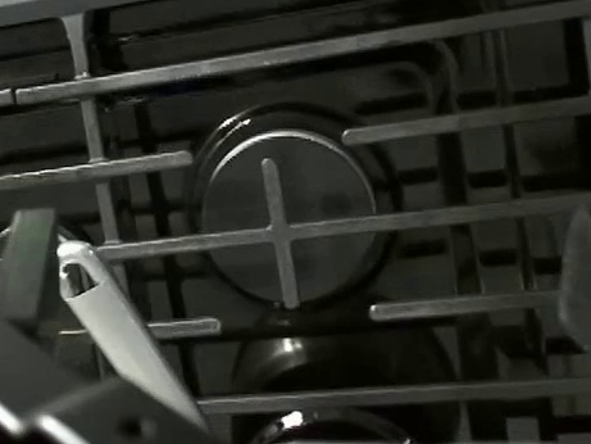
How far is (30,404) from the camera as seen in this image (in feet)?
0.321

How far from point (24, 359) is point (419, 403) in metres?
0.482

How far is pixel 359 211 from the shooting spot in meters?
0.567

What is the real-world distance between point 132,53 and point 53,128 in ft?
0.231

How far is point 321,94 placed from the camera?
568mm

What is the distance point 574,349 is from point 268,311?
0.568 feet

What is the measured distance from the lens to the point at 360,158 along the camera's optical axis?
572mm

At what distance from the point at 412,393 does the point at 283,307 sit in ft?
0.286

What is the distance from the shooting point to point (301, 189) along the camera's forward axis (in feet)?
1.850

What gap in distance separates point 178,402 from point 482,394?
0.185 meters

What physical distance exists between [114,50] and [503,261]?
257mm

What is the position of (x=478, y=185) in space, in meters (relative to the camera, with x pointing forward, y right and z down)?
(0.570, 0.103, -0.022)

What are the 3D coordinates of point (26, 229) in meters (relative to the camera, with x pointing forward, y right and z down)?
(0.144, -0.042, 0.001)

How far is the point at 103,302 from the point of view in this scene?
44.8 cm

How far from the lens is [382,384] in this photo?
58.7 centimetres

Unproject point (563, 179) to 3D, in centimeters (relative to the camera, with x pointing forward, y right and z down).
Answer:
(55.5, 14.5, -2.5)

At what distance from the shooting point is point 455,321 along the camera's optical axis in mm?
579

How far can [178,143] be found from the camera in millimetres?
568
